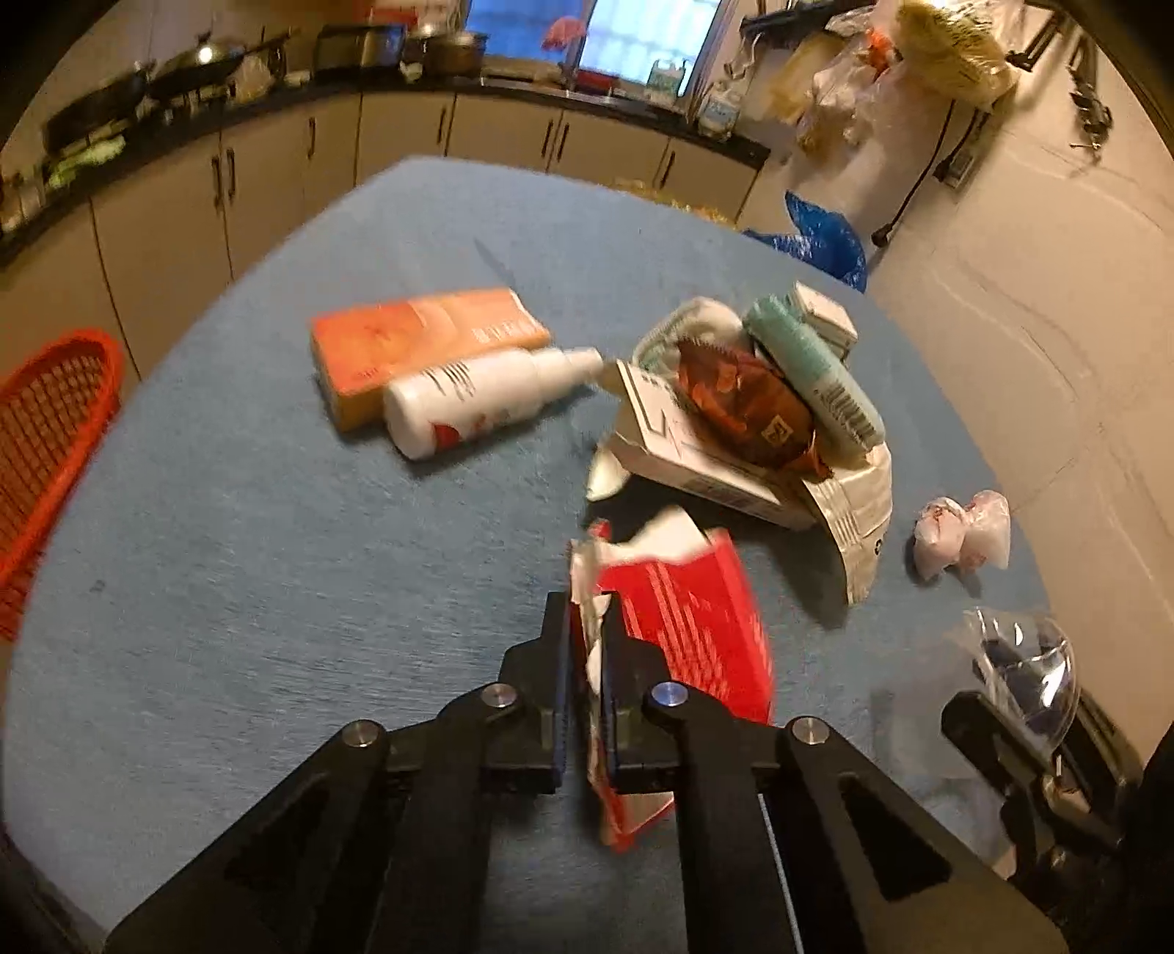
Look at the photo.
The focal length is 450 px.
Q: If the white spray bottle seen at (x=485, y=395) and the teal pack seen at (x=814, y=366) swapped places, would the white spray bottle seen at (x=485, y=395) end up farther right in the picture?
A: Yes.
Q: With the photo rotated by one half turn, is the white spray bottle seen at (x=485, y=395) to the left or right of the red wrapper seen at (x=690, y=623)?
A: Right.
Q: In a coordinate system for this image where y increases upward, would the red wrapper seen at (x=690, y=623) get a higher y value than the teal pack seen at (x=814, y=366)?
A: No.
